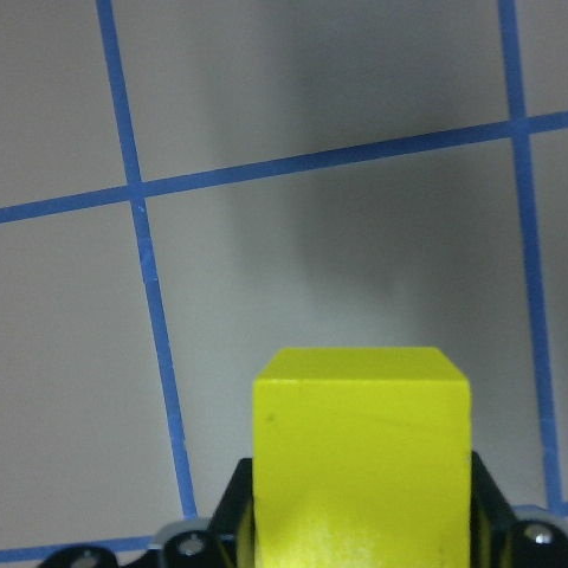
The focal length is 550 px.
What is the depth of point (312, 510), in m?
0.135
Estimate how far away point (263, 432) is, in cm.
13.6
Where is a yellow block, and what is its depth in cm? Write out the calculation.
Pixel: (362, 444)
Edges: (255, 457), (470, 457)
Size in pixels = 470 − 255 = 215 px
Actual size ≈ 5.2 cm
Distance = focal length × actual size ÷ size in pixels = 550 × 5.2 ÷ 215 = 13.3 cm
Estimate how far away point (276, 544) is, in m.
0.136
